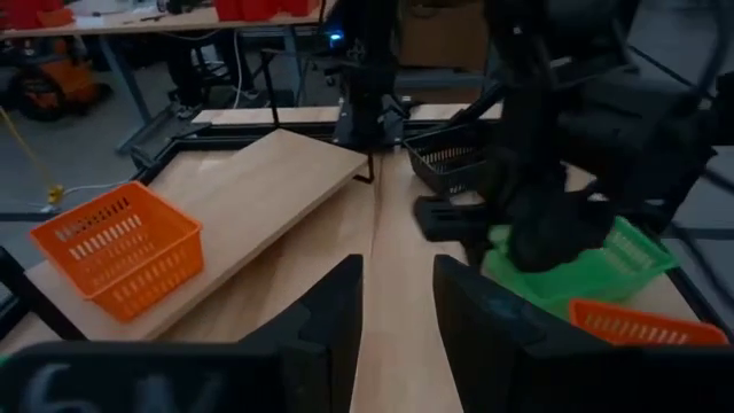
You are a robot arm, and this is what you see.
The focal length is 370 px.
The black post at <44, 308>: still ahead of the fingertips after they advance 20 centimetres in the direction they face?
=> No
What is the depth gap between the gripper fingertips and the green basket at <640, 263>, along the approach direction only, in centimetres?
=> To be level with the green basket at <640, 263>, the gripper must still advance 24.9 centimetres.
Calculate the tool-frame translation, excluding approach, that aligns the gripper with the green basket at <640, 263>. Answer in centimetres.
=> In the tool frame, pointing the fingers straight at the green basket at <640, 263> calls for a shift of 27.3 centimetres right and 12.8 centimetres down.
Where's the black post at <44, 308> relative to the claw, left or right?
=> To center on the black post at <44, 308>, the arm must translate left.
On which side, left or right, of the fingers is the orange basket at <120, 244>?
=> To bring the tool in line with the orange basket at <120, 244>, nudge it left.
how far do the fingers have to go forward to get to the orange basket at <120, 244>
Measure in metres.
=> The approach-axis offset between the TCP and the orange basket at <120, 244> is 0.298 metres.
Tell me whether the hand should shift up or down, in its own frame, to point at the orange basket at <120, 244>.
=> For pointing at the orange basket at <120, 244>, the required vertical shift in gripper coordinates is down.
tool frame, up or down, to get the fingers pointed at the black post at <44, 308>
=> For pointing at the black post at <44, 308>, the required vertical shift in the tool frame is down.
